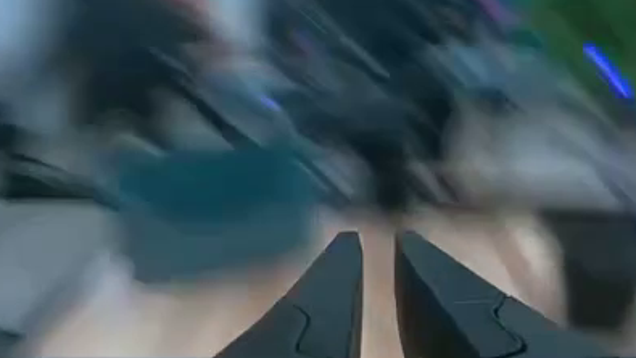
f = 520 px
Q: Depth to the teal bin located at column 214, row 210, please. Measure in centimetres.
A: 60.8 centimetres.
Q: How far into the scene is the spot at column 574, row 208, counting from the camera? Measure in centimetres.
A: 58.4 centimetres.
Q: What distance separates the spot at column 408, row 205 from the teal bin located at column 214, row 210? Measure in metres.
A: 0.320 metres.
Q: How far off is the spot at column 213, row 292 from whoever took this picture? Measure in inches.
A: 22.8 inches.
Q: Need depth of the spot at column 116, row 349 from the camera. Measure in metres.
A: 0.492 metres.
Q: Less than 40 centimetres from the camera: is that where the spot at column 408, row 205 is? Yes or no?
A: No.
